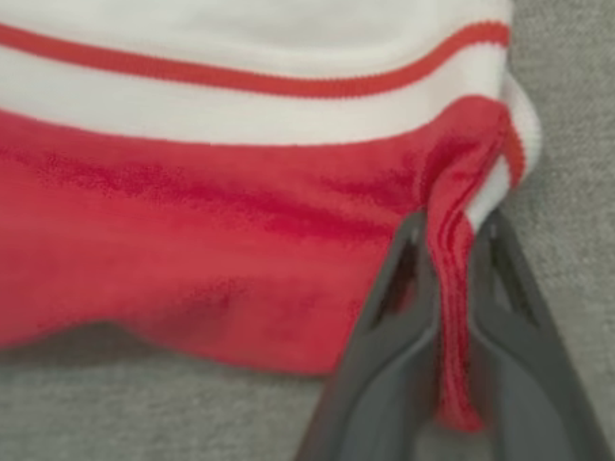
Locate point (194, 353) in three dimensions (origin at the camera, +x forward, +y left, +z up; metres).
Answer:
(0.107, 0.016, -0.018)

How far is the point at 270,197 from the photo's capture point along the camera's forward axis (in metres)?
0.11

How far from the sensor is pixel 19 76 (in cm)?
12.6

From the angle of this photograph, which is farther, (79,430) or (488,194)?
(79,430)

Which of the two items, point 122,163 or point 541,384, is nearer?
point 541,384

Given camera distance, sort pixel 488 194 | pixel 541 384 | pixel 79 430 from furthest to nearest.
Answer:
1. pixel 79 430
2. pixel 488 194
3. pixel 541 384

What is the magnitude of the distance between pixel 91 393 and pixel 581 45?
3.89 inches

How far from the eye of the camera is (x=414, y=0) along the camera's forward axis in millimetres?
111

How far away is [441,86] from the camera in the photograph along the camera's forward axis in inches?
3.94

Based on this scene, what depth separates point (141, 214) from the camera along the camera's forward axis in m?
0.11

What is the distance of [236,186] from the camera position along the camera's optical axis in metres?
0.11

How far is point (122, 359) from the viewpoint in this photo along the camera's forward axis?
113 millimetres

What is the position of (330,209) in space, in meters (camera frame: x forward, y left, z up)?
(0.102, -0.004, 0.003)

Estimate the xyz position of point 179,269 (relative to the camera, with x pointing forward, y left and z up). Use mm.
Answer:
(105, 18, -6)

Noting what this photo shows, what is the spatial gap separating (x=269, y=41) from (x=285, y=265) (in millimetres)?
41

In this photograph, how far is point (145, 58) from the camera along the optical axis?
12.1 centimetres

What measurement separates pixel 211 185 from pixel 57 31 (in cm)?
4.5

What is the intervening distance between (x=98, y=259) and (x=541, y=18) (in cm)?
8.5

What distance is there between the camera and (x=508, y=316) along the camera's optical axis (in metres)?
0.08

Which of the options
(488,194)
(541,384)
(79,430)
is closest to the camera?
(541,384)

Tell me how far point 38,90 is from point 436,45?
70 mm
